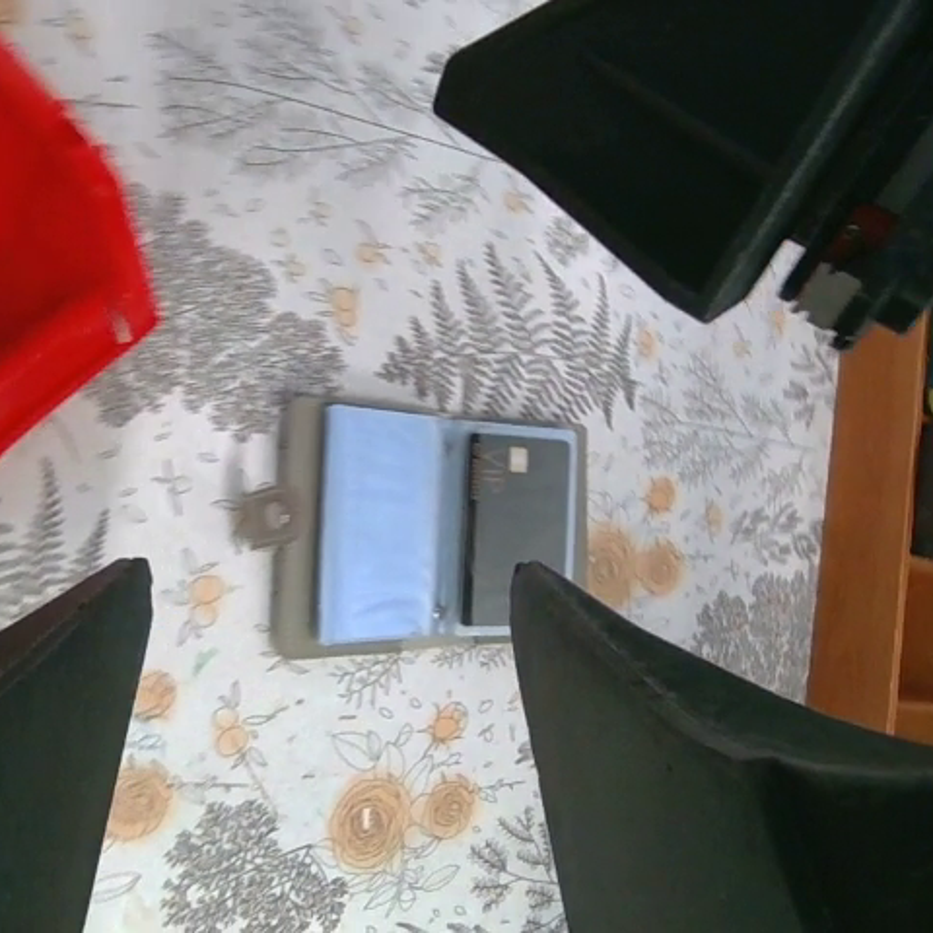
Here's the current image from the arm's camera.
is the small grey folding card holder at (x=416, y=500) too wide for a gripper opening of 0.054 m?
Yes.

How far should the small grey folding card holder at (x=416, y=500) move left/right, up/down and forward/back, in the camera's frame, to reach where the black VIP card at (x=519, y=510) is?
Right: 0.049 m, then down: 0.005 m, then forward: 0.023 m.

